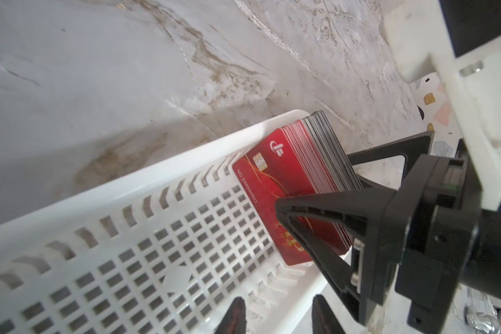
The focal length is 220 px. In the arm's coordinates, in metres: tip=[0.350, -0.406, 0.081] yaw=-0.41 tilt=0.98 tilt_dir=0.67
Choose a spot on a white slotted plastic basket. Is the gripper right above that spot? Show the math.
White slotted plastic basket: at (72, 305)
Where the gripper would land: (228, 295)
Error right in the image ≈ -0.076 m
Error up in the image ≈ 0.001 m
Image right, in the arm's axes = (cos(yaw), sin(yaw)) = (cos(-0.41), sin(-0.41)) = (0.917, -0.399)
Image up, in the arm's axes = (-sin(yaw), cos(yaw)) = (0.399, 0.917)
Move = error right × image right + error up × image up = -0.076 × (0.917, -0.399) + 0.001 × (0.399, 0.917) = (-0.069, 0.031) m
New position = tip + move = (0.350, -0.406) + (-0.069, 0.031) = (0.281, -0.375) m
Distance to move = √((-0.069)² + 0.031²) = 0.076 m
Lined up (within 0.02 m)? 0.076 ≥ 0.02, so no
